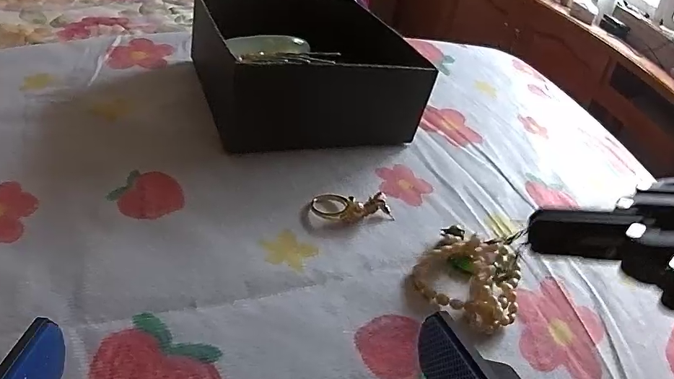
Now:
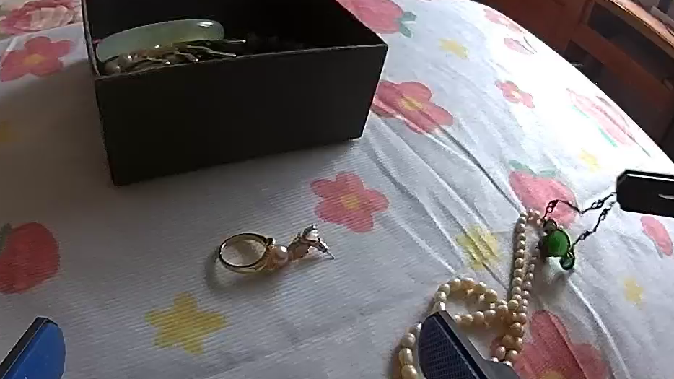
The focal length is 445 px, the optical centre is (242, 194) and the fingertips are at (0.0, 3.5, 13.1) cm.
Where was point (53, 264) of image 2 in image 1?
[179, 201]
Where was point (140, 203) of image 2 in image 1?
[246, 168]
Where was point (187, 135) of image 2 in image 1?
[290, 119]
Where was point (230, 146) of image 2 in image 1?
[318, 133]
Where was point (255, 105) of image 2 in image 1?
[342, 102]
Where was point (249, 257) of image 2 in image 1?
[334, 210]
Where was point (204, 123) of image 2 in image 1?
[304, 111]
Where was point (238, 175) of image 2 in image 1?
[319, 158]
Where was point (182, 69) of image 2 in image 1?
[298, 66]
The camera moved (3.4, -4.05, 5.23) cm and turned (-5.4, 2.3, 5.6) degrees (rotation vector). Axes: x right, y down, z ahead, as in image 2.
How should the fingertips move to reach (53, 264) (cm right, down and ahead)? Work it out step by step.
Match in image 1: (179, 201)
Lens distortion: too large to triangulate
Estimated depth ≈ 16.2 cm
Right of the camera ≈ -7.4 cm
Down from the camera ≈ 2.8 cm
Offset = (right, down, depth) - fingertips = (-7.4, 2.8, 16.2) - (0.0, 3.5, 13.1) = (-7.4, -0.7, 3.1) cm
Between the fingers? no
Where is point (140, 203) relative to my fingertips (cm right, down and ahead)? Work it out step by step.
Match in image 1: (246, 168)
Lens distortion: small
Without the rotation = (246, 168) rotated by (5.4, -2.3, -5.6) degrees = (223, 126)
Shift in x = 223 - 140 = 83 px
Pixels from centre = 223 - 242 = -19 px
Depth = (focal length · move right - pixels from centre · move ahead) / shift = (445 · 3.4 - (-19) · 5.23) / 83 = (1513 - (-99.37)) / 83 = 1612.37 / 83 = 19.4 cm
Right of the camera = (x - centre x) · depth / focal length = (140 - 242) · 19.4 / 445 = -4.4 cm
Down from the camera = (y - centre y) · depth / focal length = (203 - 194) · 19.4 / 445 = 0.4 cm
Offset = (right, down, depth) - fingertips = (-4.4, 0.4, 19.4) - (0.0, 3.5, 13.1) = (-4.4, -3.1, 6.3) cm
Between the fingers? no
